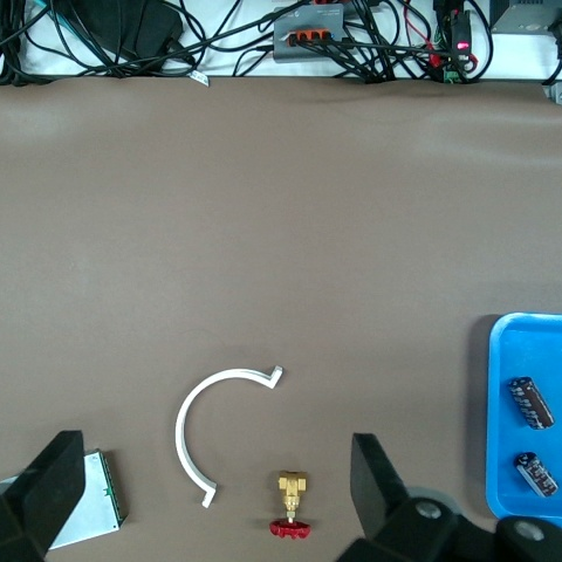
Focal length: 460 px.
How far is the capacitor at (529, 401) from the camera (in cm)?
53.9
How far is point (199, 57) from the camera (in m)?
0.63
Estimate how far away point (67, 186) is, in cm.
62.8
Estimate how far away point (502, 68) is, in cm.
63.3
